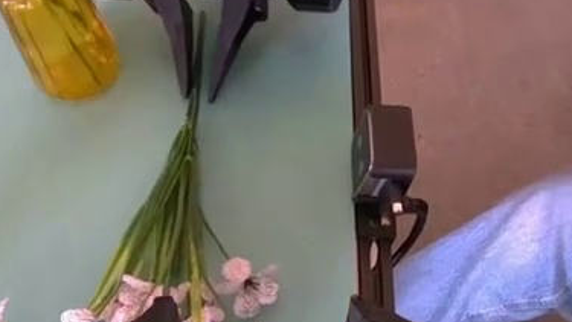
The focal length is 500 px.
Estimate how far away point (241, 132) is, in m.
0.344
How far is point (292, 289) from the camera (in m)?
0.296
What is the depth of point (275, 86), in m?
0.358
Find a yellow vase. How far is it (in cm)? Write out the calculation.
Pixel: (54, 31)
Opposite edges: (14, 39), (92, 0)
Size in the image = sqrt((92 - 14)^2 + (39 - 0)^2) = 87 px
Physical size ≈ 5.7 cm
Distance from the camera = focal length * physical size / size in the image = 500 * 5.7 / 87 = 32.8 cm
